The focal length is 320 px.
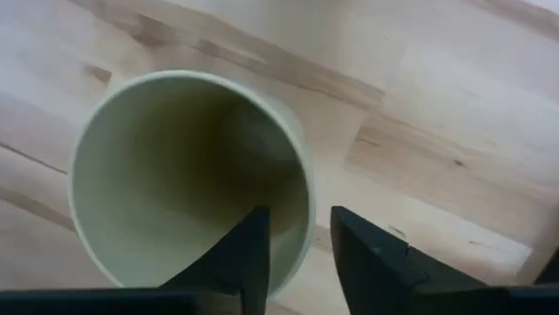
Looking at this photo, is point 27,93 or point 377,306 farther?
point 27,93

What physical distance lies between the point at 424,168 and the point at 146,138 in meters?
0.171

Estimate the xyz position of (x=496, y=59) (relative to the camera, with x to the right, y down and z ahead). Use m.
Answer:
(0.131, -0.059, 0.194)

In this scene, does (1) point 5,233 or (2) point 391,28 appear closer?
(2) point 391,28

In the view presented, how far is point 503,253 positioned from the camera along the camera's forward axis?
0.703 ft

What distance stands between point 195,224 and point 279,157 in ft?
0.283

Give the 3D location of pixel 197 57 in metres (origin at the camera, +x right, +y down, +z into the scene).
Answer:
(-0.055, -0.067, 0.215)

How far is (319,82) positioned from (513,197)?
0.482 feet

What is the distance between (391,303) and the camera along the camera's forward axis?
2.48 inches

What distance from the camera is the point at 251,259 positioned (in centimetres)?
7.0

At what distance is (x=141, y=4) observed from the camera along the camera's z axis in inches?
8.38

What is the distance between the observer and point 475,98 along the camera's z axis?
0.199 metres

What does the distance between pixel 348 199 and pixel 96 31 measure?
0.209 m

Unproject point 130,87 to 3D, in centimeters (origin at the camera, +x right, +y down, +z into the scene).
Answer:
(-4.2, -2.0, 9.1)

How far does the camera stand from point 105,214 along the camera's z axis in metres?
0.108

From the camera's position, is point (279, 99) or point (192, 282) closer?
point (192, 282)

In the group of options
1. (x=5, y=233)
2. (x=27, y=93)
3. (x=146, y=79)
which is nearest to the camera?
(x=146, y=79)

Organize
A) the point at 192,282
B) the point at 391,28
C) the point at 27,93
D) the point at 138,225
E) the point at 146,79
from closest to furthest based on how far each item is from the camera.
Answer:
the point at 192,282
the point at 146,79
the point at 138,225
the point at 391,28
the point at 27,93

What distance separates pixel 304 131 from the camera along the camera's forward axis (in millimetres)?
215

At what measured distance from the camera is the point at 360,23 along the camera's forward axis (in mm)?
199

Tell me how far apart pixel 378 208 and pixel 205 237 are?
12.8cm

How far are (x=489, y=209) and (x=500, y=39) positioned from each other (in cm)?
10.6

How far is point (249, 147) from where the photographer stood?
216mm
